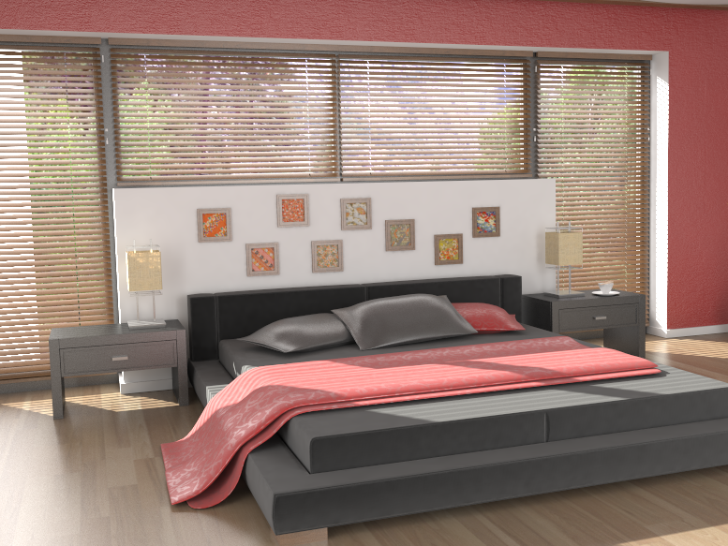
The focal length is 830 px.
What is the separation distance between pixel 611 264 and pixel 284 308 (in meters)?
2.64

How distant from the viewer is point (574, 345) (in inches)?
167

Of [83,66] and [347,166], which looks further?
[347,166]

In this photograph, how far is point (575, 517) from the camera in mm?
2904

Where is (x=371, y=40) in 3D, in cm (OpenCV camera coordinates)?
(5, -148, 529)

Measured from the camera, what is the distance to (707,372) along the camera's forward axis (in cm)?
505

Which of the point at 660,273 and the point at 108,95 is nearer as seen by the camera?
the point at 108,95

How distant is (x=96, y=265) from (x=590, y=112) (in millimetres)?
3595

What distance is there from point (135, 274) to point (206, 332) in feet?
1.80

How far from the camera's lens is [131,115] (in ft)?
16.5

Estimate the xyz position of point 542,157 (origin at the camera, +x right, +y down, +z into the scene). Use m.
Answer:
(1.30, -0.84, 6.02)

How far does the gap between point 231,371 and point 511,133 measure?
276cm

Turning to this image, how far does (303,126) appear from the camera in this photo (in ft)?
17.6

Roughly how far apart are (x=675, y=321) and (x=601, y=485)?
3.36 metres

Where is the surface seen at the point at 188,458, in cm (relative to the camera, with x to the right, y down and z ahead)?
(-75, 79, 354)

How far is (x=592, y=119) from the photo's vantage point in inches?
241

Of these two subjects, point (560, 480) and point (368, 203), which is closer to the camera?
point (560, 480)

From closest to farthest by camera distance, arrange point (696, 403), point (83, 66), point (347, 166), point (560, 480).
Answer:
point (560, 480) → point (696, 403) → point (83, 66) → point (347, 166)

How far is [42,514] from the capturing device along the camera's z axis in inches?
120

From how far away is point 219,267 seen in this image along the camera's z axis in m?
5.01

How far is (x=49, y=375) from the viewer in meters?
5.01

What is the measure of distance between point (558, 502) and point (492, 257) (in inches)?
107

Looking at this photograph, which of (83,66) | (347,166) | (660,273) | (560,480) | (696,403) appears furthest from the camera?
(660,273)
